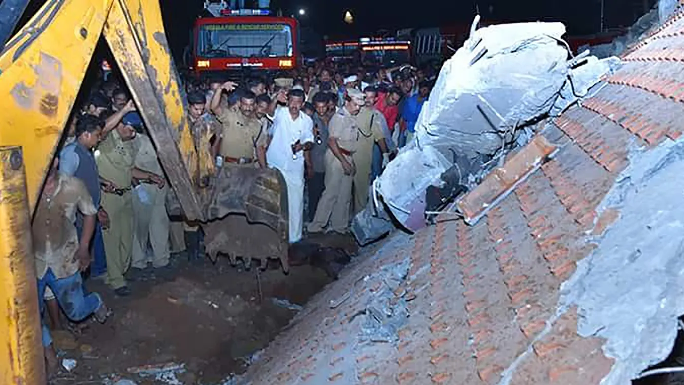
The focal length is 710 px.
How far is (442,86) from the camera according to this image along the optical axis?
464cm

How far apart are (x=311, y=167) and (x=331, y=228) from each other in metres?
0.82

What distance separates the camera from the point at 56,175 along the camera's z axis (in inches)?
201

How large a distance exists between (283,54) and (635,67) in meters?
9.95

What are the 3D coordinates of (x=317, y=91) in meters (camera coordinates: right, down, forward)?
(-0.36, -1.47, 10.30)

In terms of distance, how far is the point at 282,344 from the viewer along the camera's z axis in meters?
5.30

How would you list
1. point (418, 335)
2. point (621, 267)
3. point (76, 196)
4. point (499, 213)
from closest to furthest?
point (621, 267), point (418, 335), point (499, 213), point (76, 196)

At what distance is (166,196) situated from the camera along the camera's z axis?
6758 millimetres

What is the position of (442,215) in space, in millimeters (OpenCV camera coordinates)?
(665, 150, 4703)

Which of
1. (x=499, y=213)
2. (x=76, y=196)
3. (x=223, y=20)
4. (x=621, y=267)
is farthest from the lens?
(x=223, y=20)

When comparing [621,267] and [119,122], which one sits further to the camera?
[119,122]

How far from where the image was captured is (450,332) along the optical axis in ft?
9.58

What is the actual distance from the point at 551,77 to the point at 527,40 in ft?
0.91

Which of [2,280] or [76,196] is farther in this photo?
[76,196]

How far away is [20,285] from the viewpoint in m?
2.57

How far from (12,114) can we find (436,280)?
211 cm

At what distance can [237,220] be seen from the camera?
19.7ft

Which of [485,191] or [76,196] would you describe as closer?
[485,191]

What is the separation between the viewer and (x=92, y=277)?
691cm

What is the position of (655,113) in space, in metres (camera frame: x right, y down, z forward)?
(1.47, -0.37, 3.33)

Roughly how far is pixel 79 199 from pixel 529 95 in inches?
128

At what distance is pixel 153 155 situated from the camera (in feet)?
23.0

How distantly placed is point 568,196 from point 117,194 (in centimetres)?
468
